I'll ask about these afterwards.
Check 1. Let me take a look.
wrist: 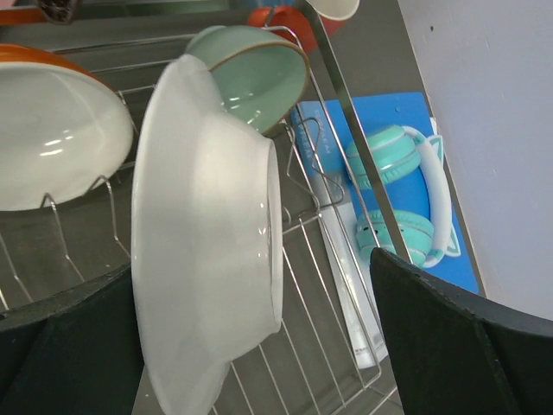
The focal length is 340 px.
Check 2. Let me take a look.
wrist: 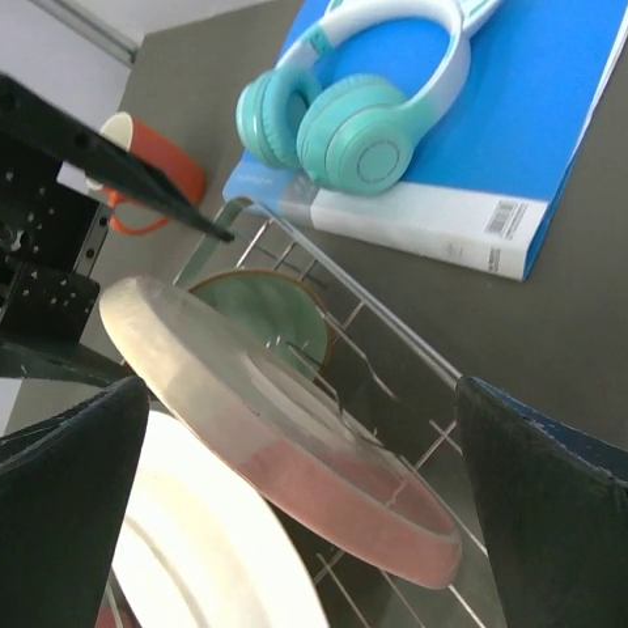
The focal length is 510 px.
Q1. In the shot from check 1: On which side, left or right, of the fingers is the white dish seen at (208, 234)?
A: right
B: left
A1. B

